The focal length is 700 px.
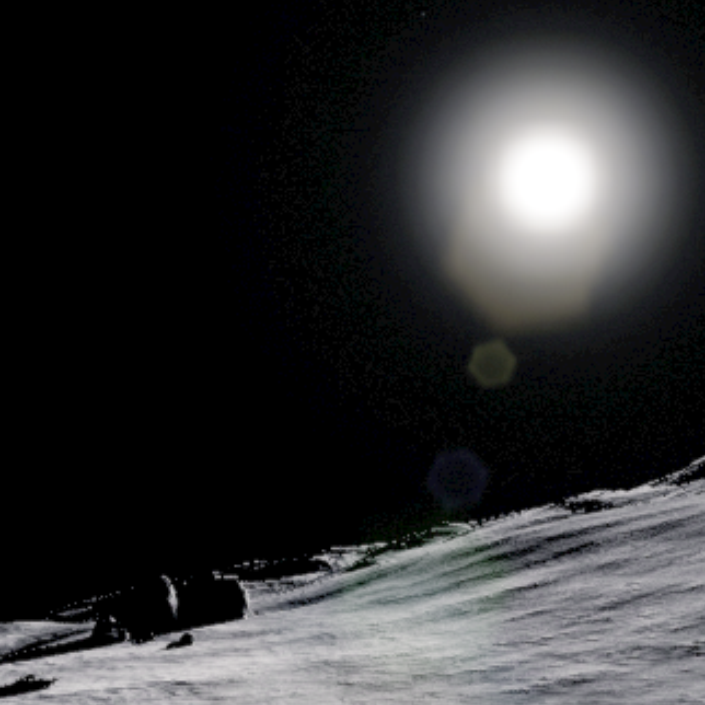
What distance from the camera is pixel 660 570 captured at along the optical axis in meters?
51.9

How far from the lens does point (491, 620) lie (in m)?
50.3

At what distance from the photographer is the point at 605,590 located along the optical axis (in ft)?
165

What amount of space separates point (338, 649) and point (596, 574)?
24.9 m

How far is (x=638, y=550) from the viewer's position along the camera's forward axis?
67.4 meters

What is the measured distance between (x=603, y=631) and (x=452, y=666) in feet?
28.4

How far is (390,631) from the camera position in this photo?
57.2 m

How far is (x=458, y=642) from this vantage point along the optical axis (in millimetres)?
43707

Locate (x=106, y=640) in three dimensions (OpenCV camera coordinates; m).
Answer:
(-17.46, 21.89, 53.80)

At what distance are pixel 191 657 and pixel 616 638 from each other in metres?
38.4

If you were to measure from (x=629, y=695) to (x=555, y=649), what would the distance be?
10.8 metres

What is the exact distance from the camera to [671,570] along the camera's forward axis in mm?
50309

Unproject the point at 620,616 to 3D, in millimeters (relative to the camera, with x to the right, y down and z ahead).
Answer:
(16272, 16300, 38722)

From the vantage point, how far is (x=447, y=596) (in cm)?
7549

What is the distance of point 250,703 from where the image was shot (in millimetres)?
34740

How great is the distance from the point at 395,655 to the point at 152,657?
2754 centimetres

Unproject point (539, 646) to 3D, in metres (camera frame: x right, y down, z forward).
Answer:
(10.50, 16.71, 36.22)
